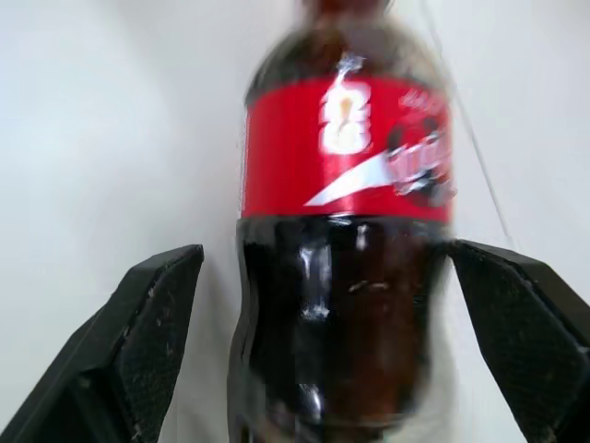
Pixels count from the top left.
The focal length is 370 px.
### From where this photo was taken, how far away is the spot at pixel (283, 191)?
Close to 8.7 cm.

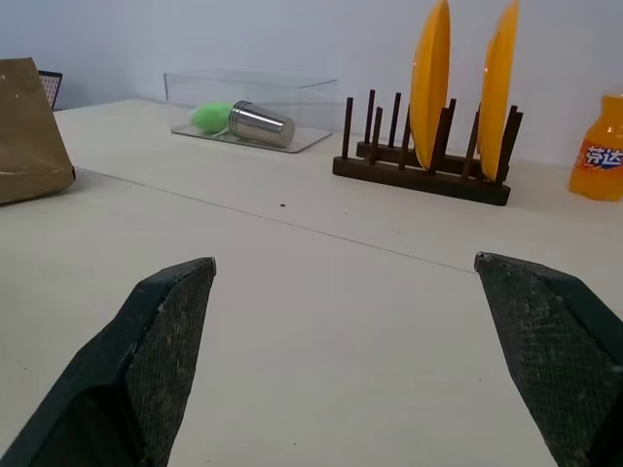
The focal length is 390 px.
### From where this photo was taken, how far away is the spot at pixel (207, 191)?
Close to 41.7 cm.

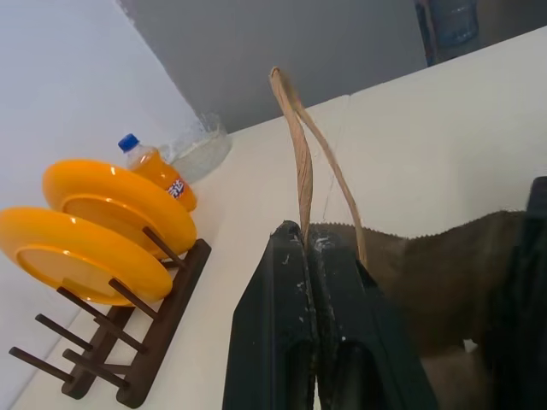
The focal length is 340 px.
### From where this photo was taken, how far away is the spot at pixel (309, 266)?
Close to 7.5 cm.

